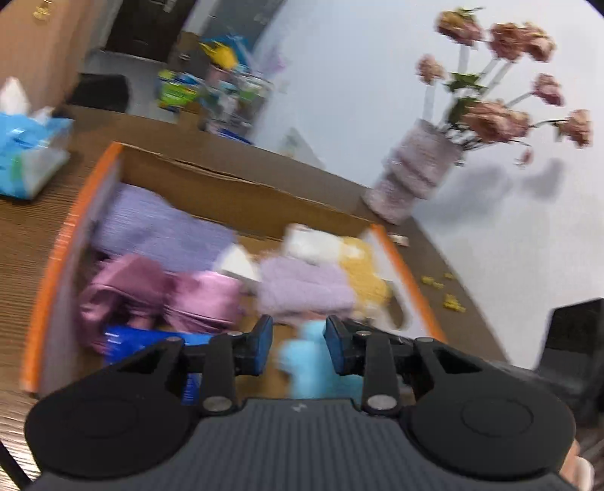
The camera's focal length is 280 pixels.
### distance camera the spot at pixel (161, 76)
Estimated at 2.212 metres.

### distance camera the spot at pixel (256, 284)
Estimated at 0.240 metres.

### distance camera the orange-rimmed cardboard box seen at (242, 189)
Estimated at 0.277 metres.

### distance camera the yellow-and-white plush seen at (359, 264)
Estimated at 0.305 metres.

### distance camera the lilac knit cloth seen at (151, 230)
Estimated at 0.201 metres.

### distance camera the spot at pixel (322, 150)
Estimated at 1.201 metres.

